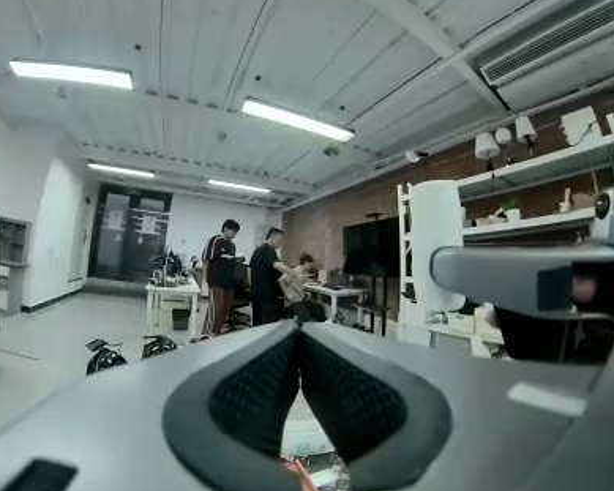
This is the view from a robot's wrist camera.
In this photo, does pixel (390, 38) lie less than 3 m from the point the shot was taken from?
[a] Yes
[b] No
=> [a] Yes
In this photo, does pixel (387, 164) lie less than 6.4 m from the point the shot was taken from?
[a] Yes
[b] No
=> [a] Yes
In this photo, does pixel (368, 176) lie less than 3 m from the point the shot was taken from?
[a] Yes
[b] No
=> [b] No
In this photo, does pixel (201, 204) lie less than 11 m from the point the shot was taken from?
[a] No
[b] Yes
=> [b] Yes
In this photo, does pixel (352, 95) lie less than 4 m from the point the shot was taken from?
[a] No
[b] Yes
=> [b] Yes
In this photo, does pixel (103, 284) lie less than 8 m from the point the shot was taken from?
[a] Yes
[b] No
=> [a] Yes
